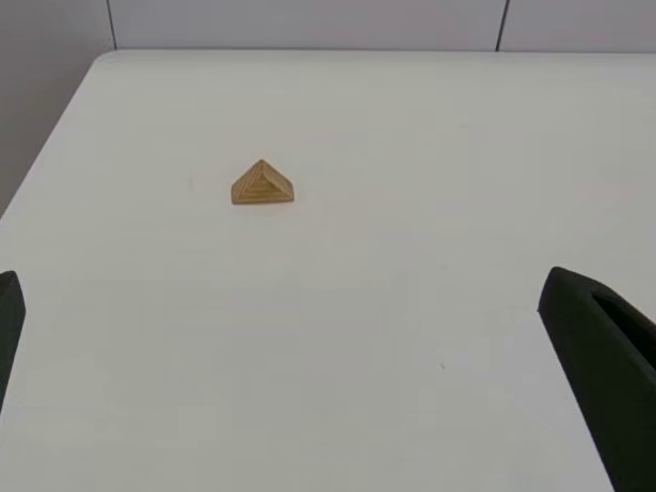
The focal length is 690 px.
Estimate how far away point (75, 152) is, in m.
0.595
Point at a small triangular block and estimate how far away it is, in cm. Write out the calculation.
Position in the image: (261, 185)
Edge pixels: (232, 183), (289, 181)
Apparent size = √((289 - 232)² + (183 - 181)²) = 57 px
True size ≈ 4.4 cm
Depth = focal length · true size / apparent size = 690 · 4.4 / 57 = 53.3 cm
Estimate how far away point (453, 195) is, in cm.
52.7
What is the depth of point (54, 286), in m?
0.472
